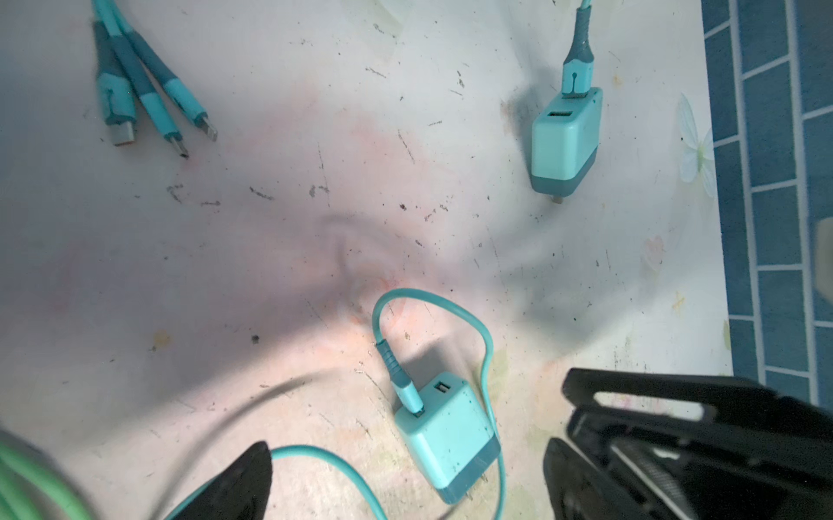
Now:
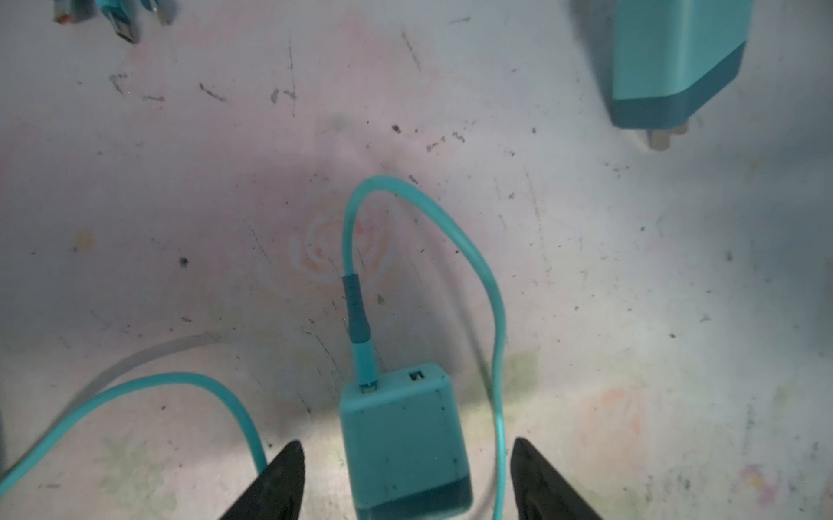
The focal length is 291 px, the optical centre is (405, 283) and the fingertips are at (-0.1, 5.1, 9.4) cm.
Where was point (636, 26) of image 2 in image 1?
[545, 138]
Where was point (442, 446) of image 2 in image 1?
[476, 424]
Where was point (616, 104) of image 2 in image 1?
[534, 178]
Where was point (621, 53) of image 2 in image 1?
[537, 150]
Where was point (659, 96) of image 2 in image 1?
[560, 179]
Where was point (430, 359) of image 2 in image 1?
[442, 368]
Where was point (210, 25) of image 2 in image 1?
[252, 137]
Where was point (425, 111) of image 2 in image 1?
[420, 191]
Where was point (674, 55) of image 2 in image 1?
[567, 158]
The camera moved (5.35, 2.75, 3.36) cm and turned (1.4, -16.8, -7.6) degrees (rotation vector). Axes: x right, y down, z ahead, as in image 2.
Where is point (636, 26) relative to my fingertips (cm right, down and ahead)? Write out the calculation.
Match in image 1: (545, 138)
Lens distortion: small
Without the rotation = (545, 138) rotated by (-1.4, 16.8, 7.6) degrees = (692, 145)
Disparity in y = 145 − 26 = 119 px
Pixels from centre = 145 − 283 = -138 px
Depth = (focal length × move down − pixels from centre × move ahead) ÷ disparity = (291 × 2.75 − (-138) × 3.36) ÷ 119 = (800.25 − (-463.68)) ÷ 119 = 1263.93 ÷ 119 = 10.6 cm
Right of the camera ≈ 8.4 cm
Down from the camera ≈ -8.8 cm
From the fingertips = (right, down, depth) − fingertips = (8.4, -8.8, 10.6) − (-0.1, 5.1, 9.4) = (8.5, -13.9, 1.2) cm
Between the fingers? no
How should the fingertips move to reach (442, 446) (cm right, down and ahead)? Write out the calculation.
Match in image 1: (476, 424)
Lens distortion: small
Without the rotation = (476, 424) rotated by (-1.4, 16.8, 7.6) degrees = (554, 465)
Disparity in x = 554 − 442 = 112 px
Pixels from centre = 554 − 405 = 149 px
Depth = (focal length × move right − pixels from centre × move ahead) ÷ disparity = (291 × 5.35 − 149 × 3.36) ÷ 112 = (1556.85 − 500.64) ÷ 112 = 1056.21 ÷ 112 = 9.4 cm
Right of the camera ≈ 1.2 cm
Down from the camera ≈ 4.9 cm
From the fingertips = (right, down, depth) − fingertips = (1.2, 4.9, 9.4) − (-0.1, 5.1, 9.4) = (1.3, -0.2, 0.0) cm
Between the fingers? yes
